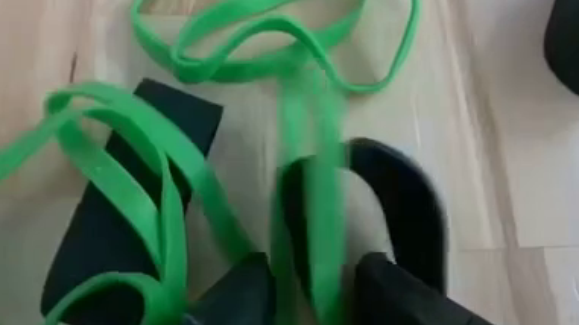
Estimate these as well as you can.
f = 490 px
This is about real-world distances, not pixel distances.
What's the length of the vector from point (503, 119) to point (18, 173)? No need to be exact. Around 5 in
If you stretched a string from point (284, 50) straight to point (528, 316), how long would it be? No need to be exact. Around 3 in
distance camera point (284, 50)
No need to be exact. Around 5 in
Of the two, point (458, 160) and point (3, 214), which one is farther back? Point (458, 160)
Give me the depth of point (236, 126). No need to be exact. Around 5 in
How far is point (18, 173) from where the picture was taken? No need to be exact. Around 4 in
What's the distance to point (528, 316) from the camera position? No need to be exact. Around 5 in
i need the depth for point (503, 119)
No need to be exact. Around 5 in
